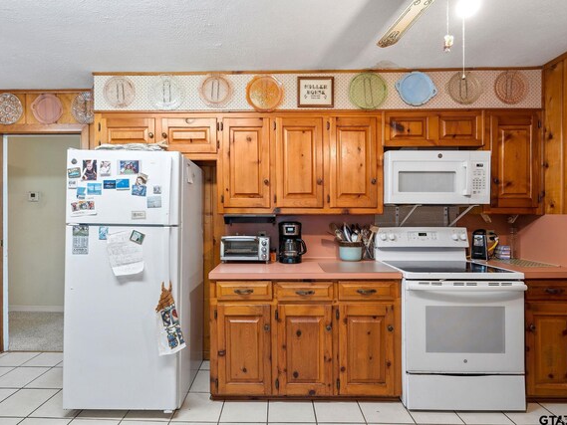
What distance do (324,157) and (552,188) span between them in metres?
1.66

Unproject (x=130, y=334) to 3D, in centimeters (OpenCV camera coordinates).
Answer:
(-92, 73, 191)

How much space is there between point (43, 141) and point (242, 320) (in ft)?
11.7

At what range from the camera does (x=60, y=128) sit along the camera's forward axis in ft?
8.97

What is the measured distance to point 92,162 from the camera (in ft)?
6.21

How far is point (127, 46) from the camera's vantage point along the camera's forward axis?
2087mm

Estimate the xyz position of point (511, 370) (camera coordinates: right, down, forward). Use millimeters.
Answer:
(1403, 978, 2070)

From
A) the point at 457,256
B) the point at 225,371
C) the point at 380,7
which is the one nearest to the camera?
the point at 380,7

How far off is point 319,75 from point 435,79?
34.6 inches

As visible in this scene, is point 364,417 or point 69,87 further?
point 69,87

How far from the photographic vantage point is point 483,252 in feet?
8.66

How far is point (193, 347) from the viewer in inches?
92.9

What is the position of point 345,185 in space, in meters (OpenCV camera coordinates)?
(0.47, -0.20, 2.50)

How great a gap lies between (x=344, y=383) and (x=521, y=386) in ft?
3.53

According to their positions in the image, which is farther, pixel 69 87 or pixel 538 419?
pixel 69 87

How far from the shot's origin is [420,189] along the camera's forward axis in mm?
2426

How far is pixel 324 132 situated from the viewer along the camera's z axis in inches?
98.3

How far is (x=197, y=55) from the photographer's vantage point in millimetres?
2234

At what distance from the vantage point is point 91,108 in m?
2.76

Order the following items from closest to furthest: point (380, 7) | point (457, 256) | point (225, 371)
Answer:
point (380, 7)
point (225, 371)
point (457, 256)

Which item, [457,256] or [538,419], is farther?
[457,256]

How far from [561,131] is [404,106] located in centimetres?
107

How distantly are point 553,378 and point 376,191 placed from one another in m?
1.65
